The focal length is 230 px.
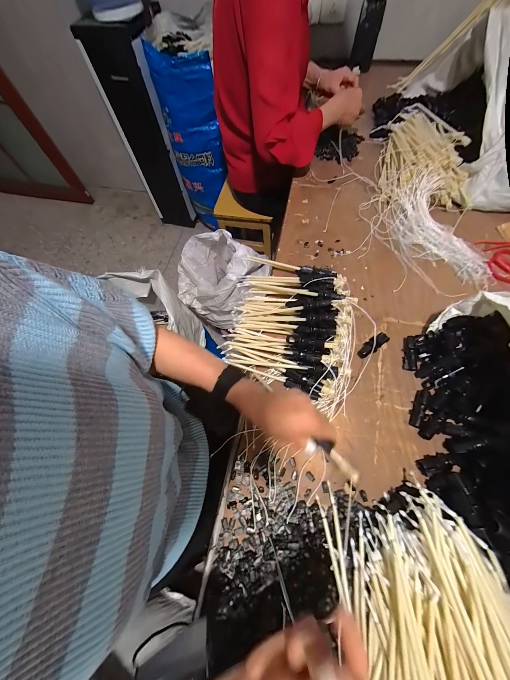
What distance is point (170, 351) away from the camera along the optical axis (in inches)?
12.66

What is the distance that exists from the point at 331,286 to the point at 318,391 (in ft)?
0.632

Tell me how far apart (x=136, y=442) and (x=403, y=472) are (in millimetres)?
404

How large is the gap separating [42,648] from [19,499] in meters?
0.094

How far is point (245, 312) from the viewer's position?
1.555 ft

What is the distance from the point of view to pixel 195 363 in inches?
12.71

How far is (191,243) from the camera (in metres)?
0.825

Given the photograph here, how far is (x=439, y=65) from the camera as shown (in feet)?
2.398

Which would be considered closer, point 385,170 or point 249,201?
point 385,170

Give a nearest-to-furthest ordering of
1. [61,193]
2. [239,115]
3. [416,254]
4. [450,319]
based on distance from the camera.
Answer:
[450,319] < [416,254] < [239,115] < [61,193]

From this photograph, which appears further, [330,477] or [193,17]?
[193,17]

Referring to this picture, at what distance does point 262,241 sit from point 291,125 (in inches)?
17.65

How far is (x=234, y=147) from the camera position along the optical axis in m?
0.717

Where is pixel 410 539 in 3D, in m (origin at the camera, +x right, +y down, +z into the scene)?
(0.208, 0.268, 0.309)

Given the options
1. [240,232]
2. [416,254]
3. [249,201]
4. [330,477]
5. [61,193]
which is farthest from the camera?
[61,193]

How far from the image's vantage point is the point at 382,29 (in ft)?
2.701

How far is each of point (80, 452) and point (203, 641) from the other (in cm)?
22.4

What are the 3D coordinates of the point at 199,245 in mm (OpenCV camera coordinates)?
(-206, -353, 859)

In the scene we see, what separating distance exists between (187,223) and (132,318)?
1419mm

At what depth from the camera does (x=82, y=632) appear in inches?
6.21

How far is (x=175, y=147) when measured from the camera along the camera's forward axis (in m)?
1.020

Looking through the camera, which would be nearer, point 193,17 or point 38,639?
point 38,639

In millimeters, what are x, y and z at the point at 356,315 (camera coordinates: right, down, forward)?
(214, -51, 487)
